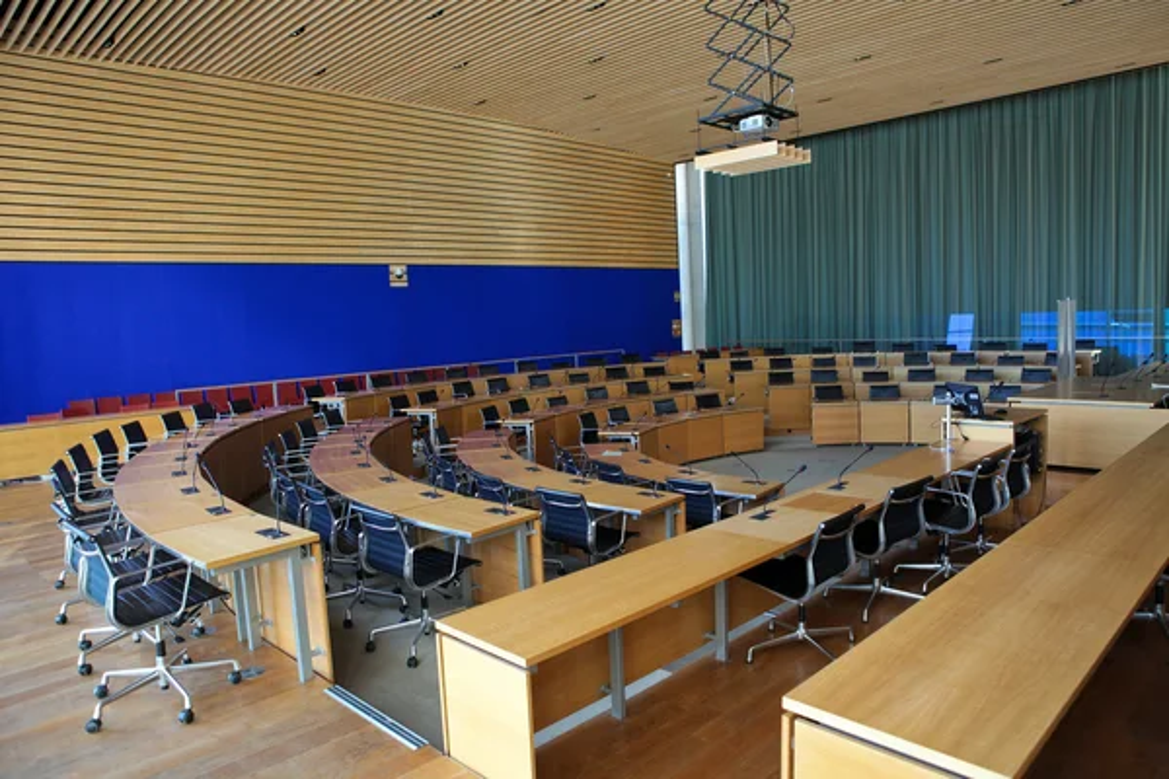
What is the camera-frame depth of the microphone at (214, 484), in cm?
500.4
